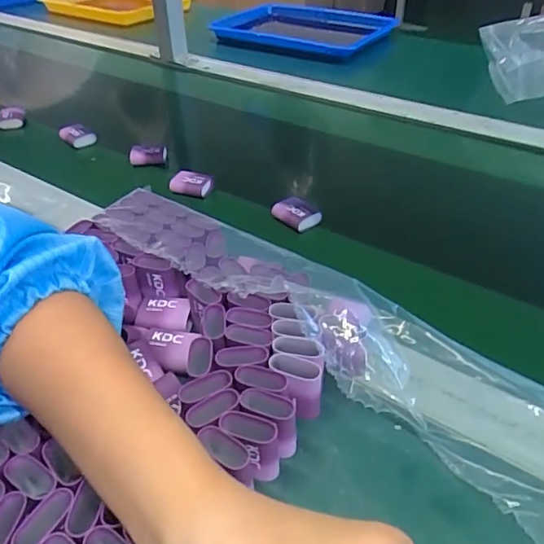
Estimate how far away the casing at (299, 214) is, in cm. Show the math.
Opposite edges: (276, 202), (316, 225)
Actual span ≈ 4.8 cm
Span in the image = √((316 - 276)² + (225 - 202)²) = 46 px
Focal length ≈ 520 px
Distance from the camera = focal length × actual span / span in the image = 520 × 4.8 / 46 = 54.3 cm
